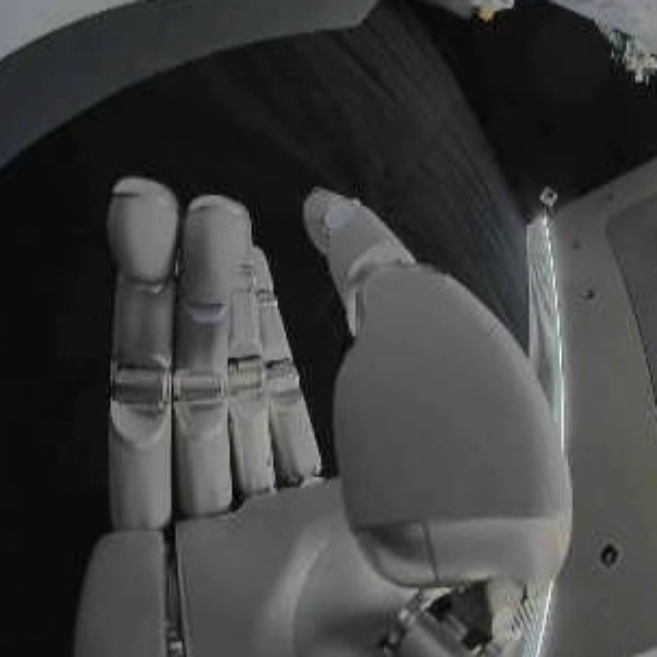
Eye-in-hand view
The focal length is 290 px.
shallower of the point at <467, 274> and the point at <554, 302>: The point at <467, 274>.
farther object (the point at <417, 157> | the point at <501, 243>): The point at <501, 243>.
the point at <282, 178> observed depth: 86 cm.
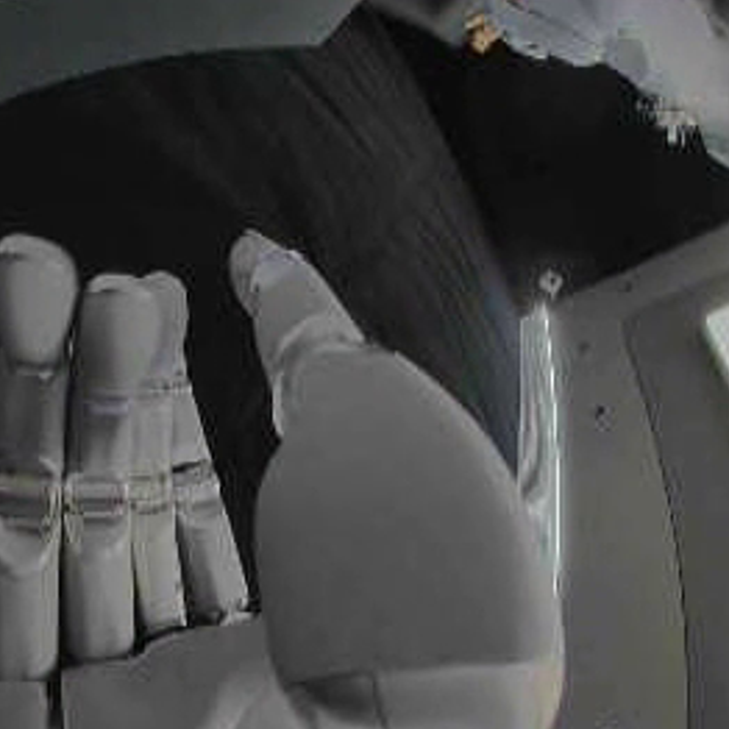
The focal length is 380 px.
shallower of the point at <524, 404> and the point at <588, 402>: The point at <588, 402>.
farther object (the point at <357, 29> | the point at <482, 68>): The point at <482, 68>.
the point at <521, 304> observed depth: 328 cm.
